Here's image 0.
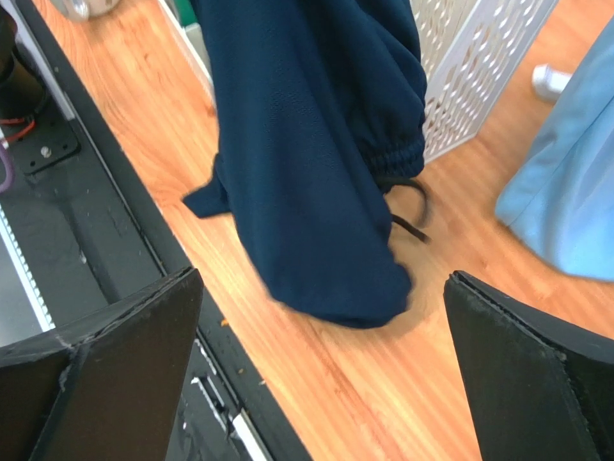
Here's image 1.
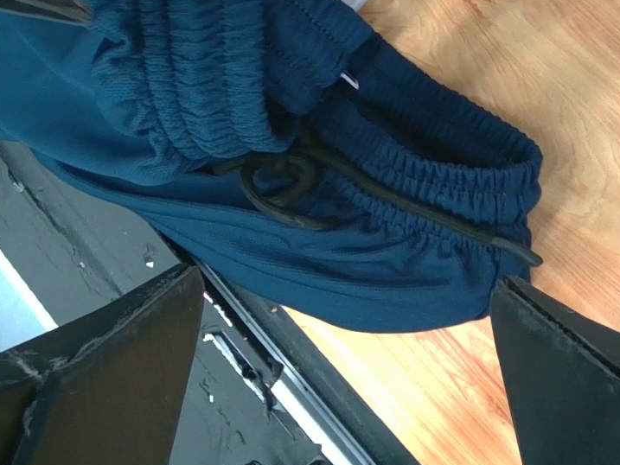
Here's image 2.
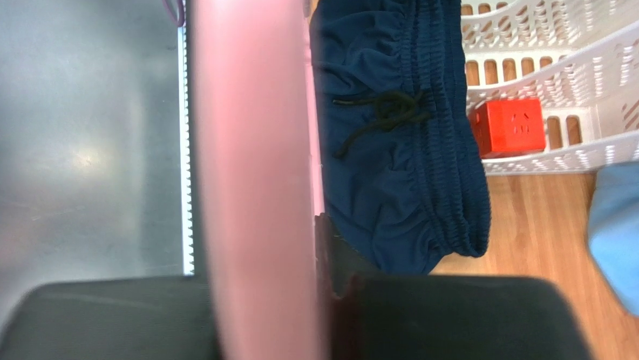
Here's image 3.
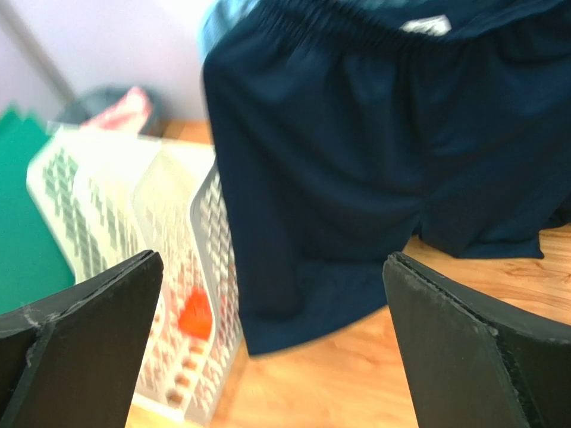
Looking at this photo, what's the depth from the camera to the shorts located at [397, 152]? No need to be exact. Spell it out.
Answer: three hundred seventy-six millimetres
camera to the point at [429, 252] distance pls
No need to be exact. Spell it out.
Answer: six hundred fifteen millimetres
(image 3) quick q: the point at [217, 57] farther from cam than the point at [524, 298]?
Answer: no
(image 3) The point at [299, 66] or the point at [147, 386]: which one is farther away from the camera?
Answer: the point at [147, 386]
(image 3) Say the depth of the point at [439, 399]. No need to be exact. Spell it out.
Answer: ninety-eight millimetres
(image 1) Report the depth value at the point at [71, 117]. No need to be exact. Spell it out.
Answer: three hundred eight millimetres
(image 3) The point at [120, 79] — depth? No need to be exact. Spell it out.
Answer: eight hundred seventy-five millimetres
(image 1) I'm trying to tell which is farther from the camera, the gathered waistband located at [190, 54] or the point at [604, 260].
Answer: the point at [604, 260]
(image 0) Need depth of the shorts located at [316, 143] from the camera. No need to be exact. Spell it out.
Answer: two hundred fifty-one millimetres
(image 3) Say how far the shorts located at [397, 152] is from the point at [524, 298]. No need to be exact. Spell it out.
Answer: three hundred forty-one millimetres
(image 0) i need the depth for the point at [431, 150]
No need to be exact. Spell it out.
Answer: four hundred fifty-nine millimetres
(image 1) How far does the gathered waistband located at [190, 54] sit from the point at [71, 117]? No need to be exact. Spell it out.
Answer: one hundred forty-one millimetres
